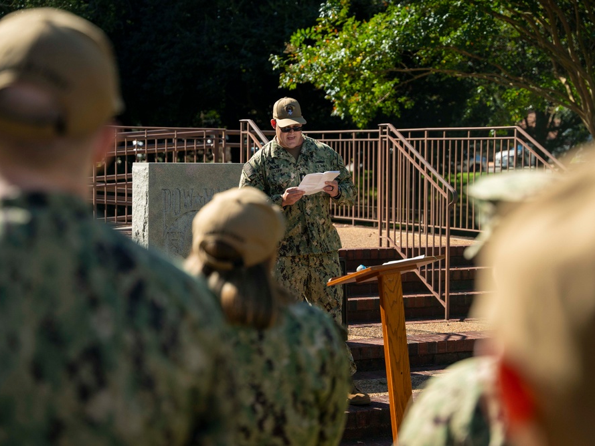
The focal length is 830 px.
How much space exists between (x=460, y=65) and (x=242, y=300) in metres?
14.7

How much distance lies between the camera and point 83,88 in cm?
121

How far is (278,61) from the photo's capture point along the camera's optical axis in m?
14.0

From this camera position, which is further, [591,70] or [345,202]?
[591,70]

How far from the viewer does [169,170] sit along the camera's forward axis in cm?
740

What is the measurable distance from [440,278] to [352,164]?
13.1ft

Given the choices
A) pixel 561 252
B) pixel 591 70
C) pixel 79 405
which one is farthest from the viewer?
pixel 591 70

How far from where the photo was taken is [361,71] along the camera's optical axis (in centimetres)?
1219

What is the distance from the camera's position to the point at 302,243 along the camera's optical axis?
5.74m

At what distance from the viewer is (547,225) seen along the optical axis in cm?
69

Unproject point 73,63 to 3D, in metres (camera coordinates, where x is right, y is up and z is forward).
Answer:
(-0.32, 0.23, 1.20)

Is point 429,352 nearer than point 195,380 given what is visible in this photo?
No

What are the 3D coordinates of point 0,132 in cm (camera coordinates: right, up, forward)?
(-43, 13, 119)

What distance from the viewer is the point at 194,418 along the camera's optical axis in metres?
1.23

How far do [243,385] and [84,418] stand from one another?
944 millimetres

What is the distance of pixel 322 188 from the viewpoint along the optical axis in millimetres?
5597

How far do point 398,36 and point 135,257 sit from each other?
10.8 m

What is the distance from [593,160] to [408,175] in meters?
8.90

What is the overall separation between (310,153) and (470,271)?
176 inches

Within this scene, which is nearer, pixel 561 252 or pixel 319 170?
pixel 561 252

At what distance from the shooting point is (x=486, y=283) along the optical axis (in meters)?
1.05

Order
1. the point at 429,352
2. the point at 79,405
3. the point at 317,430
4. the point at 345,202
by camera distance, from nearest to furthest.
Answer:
1. the point at 79,405
2. the point at 317,430
3. the point at 345,202
4. the point at 429,352

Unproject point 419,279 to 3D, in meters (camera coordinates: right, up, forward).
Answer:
(1.40, -0.65, 9.51)
